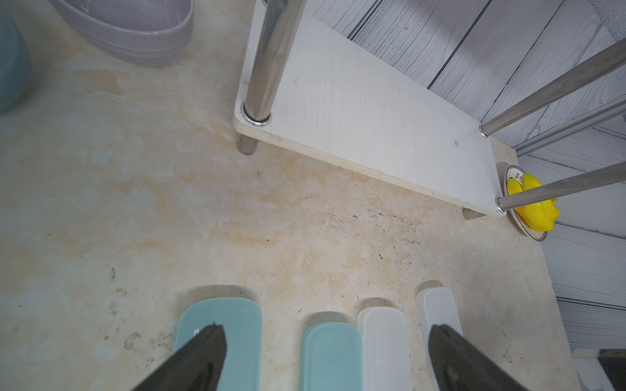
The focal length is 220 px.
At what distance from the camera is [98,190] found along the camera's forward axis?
0.649 ft

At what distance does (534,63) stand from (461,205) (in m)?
0.380

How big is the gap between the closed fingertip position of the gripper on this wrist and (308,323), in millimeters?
178

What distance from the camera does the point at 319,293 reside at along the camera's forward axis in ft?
0.887

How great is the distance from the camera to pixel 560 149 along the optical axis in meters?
0.627

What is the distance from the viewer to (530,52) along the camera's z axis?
1.490ft

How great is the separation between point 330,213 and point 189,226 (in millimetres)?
170

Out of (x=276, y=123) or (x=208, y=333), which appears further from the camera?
(x=276, y=123)

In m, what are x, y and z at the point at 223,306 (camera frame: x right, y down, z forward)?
(-0.093, 0.089, 0.209)

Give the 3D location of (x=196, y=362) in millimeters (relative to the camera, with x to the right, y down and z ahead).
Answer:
(-43, 50, 76)

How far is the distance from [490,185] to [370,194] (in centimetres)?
24.8

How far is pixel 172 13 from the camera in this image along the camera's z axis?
23.9cm

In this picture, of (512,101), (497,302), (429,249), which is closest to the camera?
(429,249)

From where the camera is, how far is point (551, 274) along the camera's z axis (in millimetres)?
603

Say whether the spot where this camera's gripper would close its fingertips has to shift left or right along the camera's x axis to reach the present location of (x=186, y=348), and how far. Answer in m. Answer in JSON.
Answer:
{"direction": "left", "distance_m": 0.049}

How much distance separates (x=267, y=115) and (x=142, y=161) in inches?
5.23

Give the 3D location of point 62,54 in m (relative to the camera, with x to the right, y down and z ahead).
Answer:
(-0.248, -0.138, 0.212)

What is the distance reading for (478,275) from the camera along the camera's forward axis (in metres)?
0.431

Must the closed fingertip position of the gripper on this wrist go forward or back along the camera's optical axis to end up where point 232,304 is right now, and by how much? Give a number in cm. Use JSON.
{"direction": "forward", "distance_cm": 11.7}

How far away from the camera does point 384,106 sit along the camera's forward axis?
0.324 m

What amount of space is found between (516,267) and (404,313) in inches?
14.98

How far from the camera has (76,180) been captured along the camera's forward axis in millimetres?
193

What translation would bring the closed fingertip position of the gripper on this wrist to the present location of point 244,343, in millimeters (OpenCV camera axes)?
(-72, 70, 111)

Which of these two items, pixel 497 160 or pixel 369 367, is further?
pixel 497 160

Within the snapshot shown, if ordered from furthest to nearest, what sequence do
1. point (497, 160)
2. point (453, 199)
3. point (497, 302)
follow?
point (497, 160) → point (497, 302) → point (453, 199)

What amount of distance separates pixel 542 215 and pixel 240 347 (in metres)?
0.682

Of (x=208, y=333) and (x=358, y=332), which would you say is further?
(x=358, y=332)
